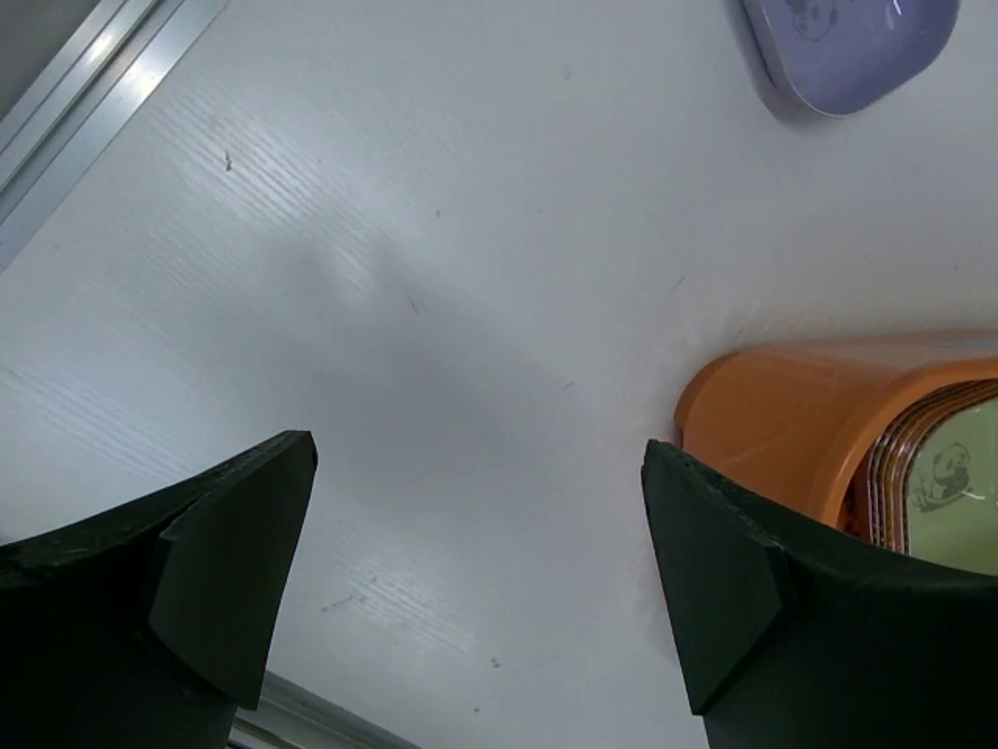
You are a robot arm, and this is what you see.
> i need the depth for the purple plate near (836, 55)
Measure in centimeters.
I'd estimate 40.6 centimeters.
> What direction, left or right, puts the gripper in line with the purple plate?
Right, judging by the image.
